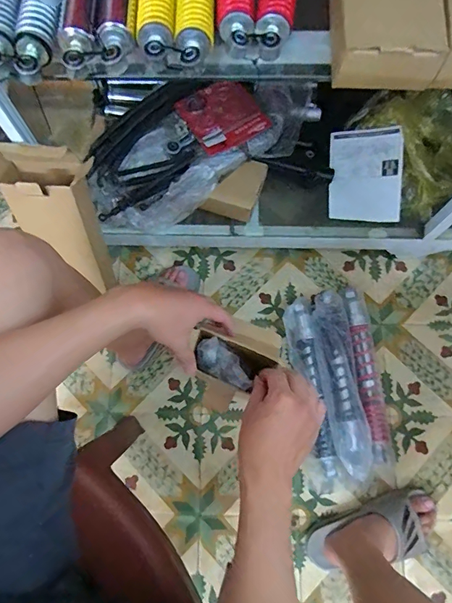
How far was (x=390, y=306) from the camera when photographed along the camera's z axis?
941 mm

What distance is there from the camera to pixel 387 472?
80.6 cm

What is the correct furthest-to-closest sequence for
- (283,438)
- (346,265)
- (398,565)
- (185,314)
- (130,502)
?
(346,265)
(398,565)
(130,502)
(185,314)
(283,438)

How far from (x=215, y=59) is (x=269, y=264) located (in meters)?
0.508

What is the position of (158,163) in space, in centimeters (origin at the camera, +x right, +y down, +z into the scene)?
(-14.1, -28.5, 84.6)

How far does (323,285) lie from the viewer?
95.1 cm

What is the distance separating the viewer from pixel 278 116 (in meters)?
0.861

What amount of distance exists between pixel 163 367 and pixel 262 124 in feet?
1.772

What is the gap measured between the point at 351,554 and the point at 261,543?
0.400 m

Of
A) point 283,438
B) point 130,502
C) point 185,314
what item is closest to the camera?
point 283,438

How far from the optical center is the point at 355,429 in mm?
801

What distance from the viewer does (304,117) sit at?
893mm

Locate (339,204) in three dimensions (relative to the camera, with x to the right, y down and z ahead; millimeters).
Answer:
(245, -209, 898)

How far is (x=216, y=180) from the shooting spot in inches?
32.37

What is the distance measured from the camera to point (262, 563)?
1.115 feet

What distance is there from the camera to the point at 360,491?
0.819m

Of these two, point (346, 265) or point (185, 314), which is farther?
point (346, 265)

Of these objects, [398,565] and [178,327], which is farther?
[398,565]

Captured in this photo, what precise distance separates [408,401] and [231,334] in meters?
0.560

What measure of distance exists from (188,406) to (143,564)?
0.442 metres

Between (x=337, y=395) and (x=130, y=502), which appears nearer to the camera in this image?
(x=130, y=502)

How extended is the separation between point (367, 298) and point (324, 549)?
529 mm

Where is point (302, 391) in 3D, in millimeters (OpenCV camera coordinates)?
(82, 98, 436)
